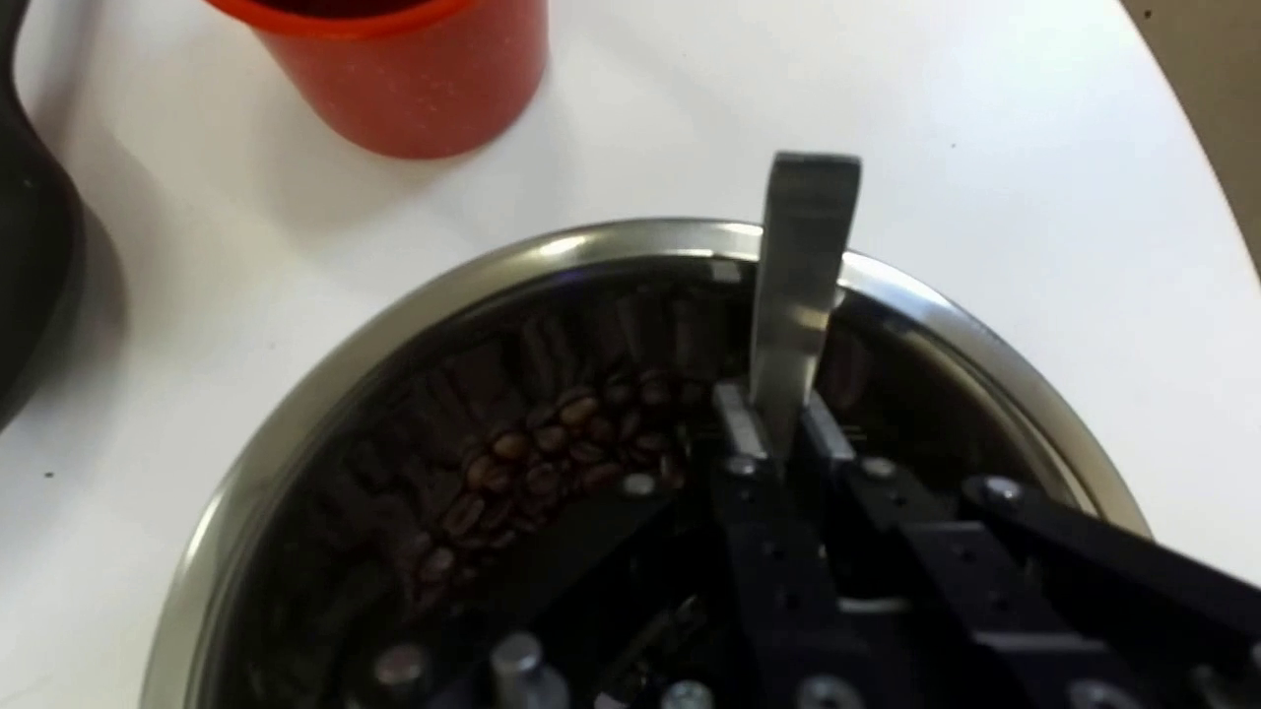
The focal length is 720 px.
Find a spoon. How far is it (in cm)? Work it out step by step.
Pixel: (804, 255)
Edges: (754, 297), (831, 310)
Size in the image = √((831 − 754)² + (310 − 297)²) = 78 px
Actual size ≈ 1.5 cm
Distance from the camera = focal length × actual size / size in the image = 720 × 1.5 / 78 = 13.8 cm
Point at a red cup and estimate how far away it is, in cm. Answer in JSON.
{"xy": [424, 95], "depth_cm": 18.6}
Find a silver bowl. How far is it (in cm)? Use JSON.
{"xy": [630, 236], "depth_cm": 17.5}
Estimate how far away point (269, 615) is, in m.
0.159
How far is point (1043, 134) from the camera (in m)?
0.242
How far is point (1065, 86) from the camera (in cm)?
24.5
